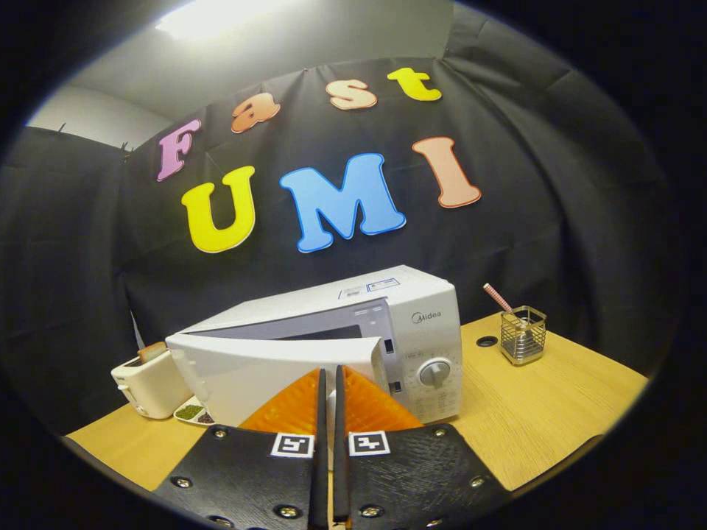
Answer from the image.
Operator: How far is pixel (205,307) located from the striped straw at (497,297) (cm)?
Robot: ~86.8 centimeters
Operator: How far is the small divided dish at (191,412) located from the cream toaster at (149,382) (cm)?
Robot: ~12.7 centimeters
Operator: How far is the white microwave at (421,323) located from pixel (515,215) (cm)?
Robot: ~63.7 centimeters
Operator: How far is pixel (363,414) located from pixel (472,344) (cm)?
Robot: ~53.1 centimeters
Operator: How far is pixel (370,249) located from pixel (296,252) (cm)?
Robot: ~22.0 centimeters
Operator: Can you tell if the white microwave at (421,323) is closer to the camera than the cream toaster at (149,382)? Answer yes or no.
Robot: yes
